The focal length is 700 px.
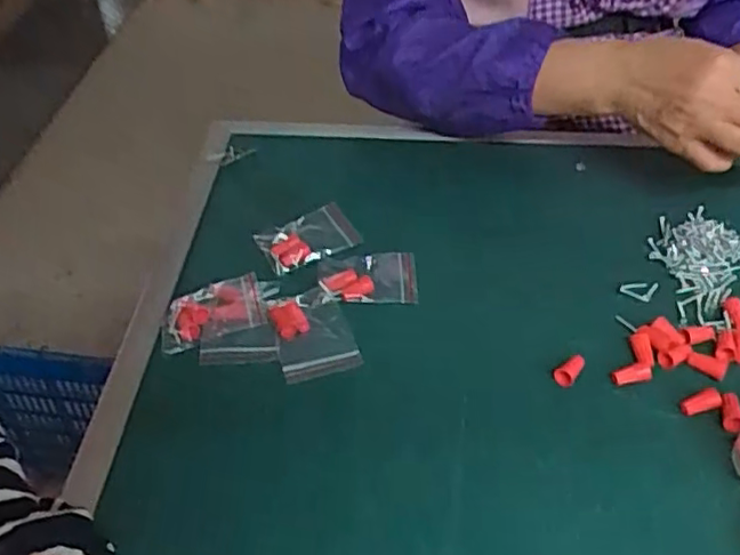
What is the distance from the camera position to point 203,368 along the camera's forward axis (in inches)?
17.72

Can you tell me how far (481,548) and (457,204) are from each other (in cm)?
32.0

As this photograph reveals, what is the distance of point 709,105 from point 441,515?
1.138 ft

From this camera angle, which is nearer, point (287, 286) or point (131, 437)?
point (131, 437)

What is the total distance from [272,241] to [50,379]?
0.68 metres

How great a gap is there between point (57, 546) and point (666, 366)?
360 mm

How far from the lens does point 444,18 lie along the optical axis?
0.64 meters

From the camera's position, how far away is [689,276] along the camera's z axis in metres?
0.51

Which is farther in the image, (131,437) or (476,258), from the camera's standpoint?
(476,258)

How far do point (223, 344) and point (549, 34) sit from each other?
369 millimetres

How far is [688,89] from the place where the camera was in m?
0.51

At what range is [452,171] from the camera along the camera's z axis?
25.22 inches

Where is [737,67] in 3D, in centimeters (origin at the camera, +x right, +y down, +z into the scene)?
(25.5, -14.6, 48.8)

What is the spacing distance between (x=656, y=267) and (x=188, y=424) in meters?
0.35

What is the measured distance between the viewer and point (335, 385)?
440mm

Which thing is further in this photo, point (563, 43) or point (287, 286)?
point (563, 43)

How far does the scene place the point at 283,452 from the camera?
0.41m

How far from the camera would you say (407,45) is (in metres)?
0.61

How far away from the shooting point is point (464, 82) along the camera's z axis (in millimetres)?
589

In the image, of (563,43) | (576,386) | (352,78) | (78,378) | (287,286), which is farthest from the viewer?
(78,378)

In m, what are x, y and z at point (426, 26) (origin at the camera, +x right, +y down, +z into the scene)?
(0.049, -0.218, 0.612)

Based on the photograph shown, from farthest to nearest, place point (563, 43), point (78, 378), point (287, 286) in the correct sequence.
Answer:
point (78, 378) → point (563, 43) → point (287, 286)

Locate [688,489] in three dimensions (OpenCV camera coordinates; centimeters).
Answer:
(17.5, 11.6, 38.6)
